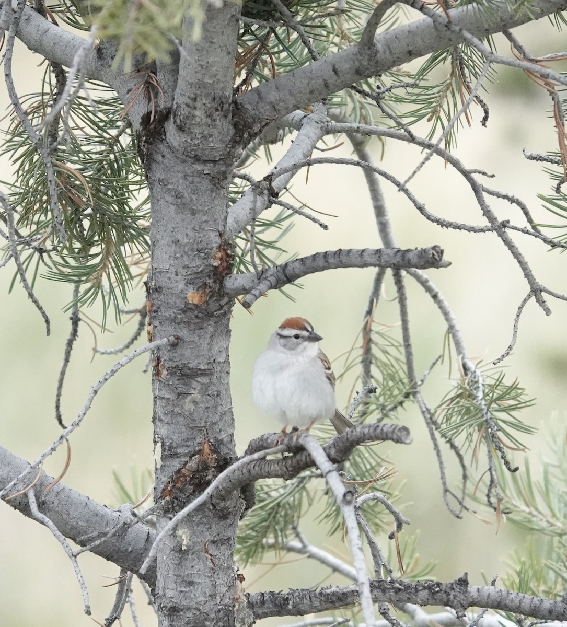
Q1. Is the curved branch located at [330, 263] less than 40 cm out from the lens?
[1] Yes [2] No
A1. [2] No

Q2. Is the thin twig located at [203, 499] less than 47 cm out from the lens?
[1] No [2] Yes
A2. [1] No

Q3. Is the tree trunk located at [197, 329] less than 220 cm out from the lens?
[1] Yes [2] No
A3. [1] Yes

